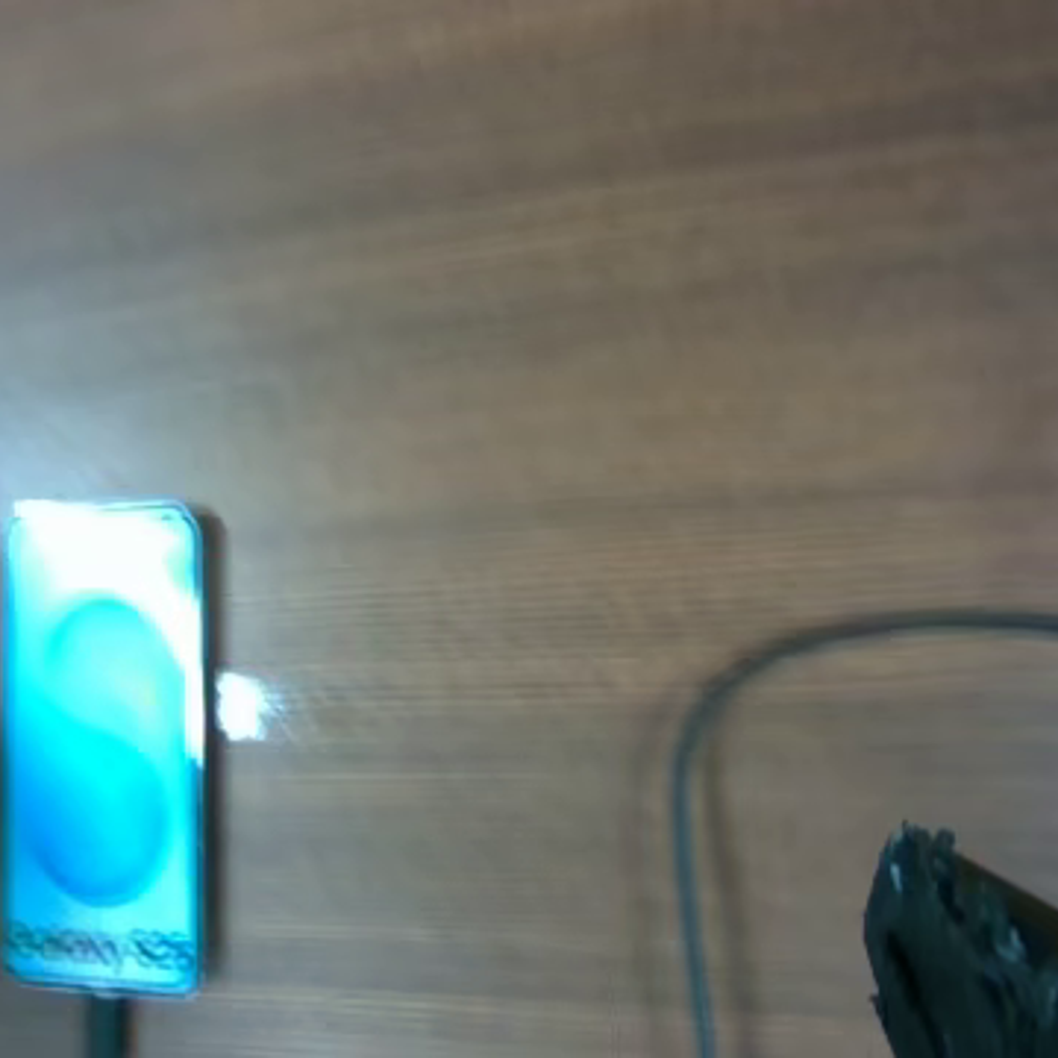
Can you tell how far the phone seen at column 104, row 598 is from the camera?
11.9 inches
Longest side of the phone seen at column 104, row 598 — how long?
5.9 inches
